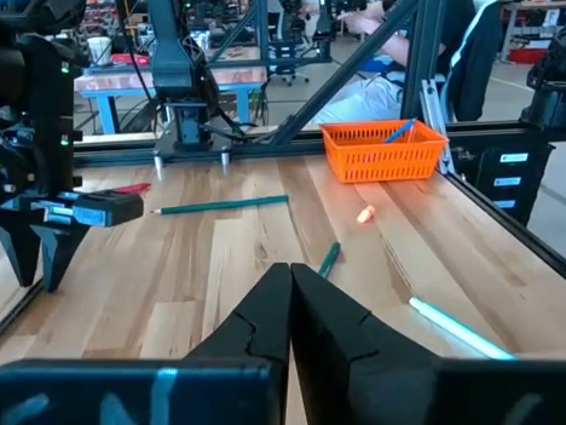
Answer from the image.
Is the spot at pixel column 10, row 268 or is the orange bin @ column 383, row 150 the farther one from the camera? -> orange bin @ column 383, row 150
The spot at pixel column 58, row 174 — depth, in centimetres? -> 28.2
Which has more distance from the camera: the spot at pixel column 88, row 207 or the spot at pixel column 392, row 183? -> spot at pixel column 392, row 183
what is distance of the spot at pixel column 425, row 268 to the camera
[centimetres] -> 37.0
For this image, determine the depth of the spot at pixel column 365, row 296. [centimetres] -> 33.5
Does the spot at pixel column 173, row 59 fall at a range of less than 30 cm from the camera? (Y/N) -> N.
